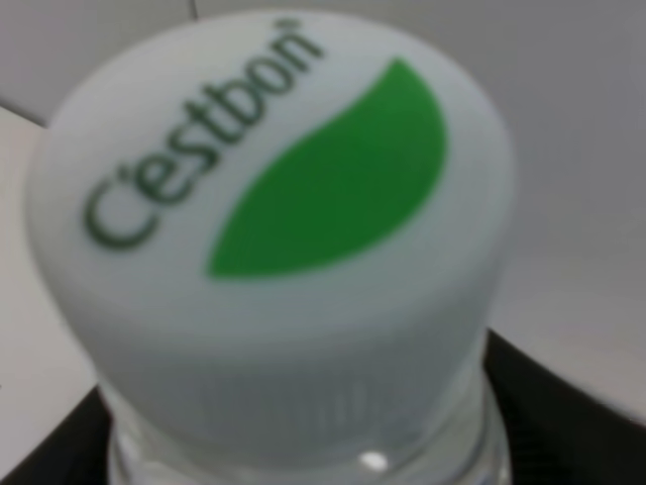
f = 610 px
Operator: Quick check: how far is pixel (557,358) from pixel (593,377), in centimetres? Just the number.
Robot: 1.6
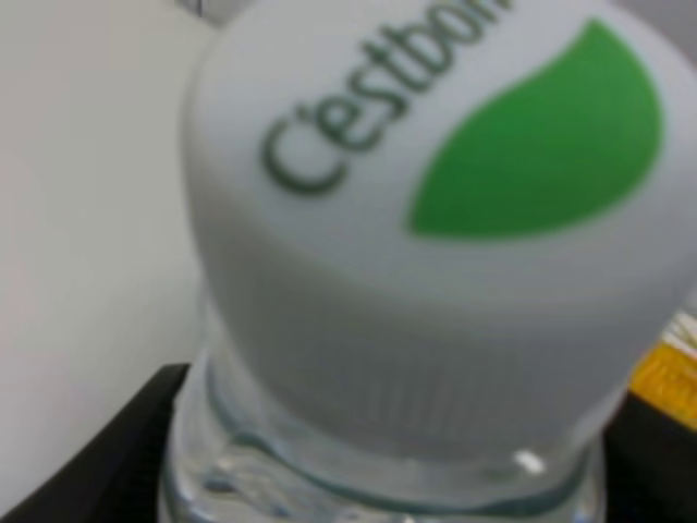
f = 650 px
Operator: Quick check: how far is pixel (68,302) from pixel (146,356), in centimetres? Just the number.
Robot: 3.2
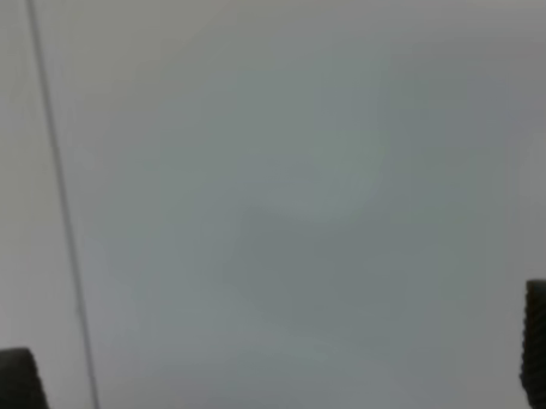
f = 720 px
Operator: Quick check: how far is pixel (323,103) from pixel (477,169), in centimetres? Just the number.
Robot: 5.6
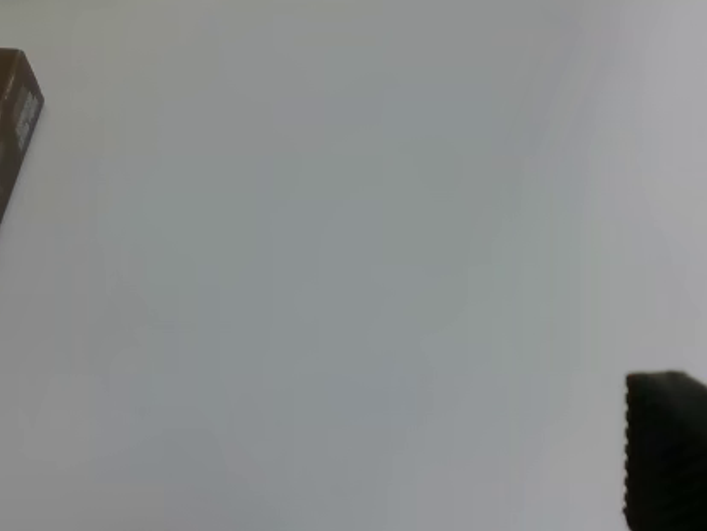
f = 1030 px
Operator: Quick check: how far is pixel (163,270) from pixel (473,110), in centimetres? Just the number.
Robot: 14.6
